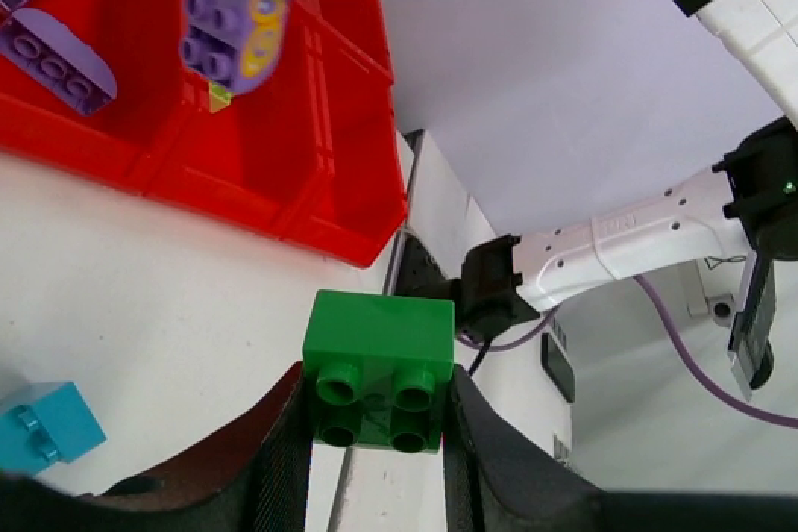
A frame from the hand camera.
**Question:** If the purple brick at (31, 40) were stacked directly on top of the green lego at (378, 352), which way would the purple brick at (31, 40) have to shift sideways in the image: left or right?
**Answer:** right

**Question:** Sweeping a vertical line from the image's left edge toward its right, would it reach the purple brick at (31, 40) before the green lego at (378, 352)?
**Answer:** yes

